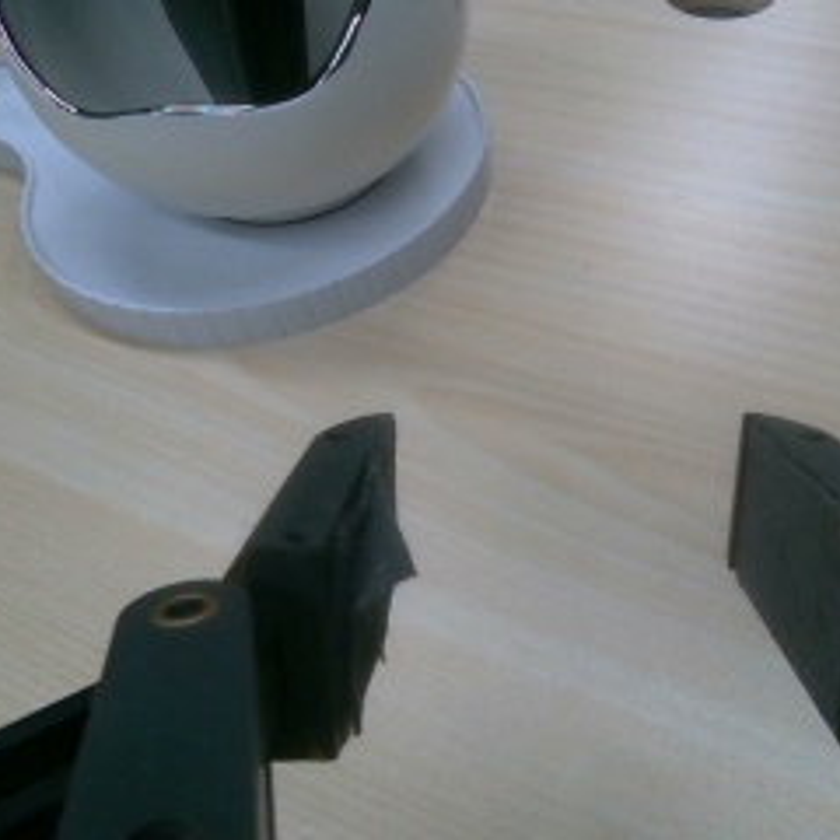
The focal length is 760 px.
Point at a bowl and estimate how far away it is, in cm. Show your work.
Position in the image: (243, 106)
Endpoints: (36, 112), (435, 112)
Span in pixels = 435 - 36 = 399 px
Physical span ≈ 10.5 cm
Distance from the camera = focal length * physical span / span in pixels = 760 * 10.5 / 399 = 20.0 cm
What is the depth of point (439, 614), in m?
0.174
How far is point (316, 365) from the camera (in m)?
0.224
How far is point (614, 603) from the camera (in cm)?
17.1
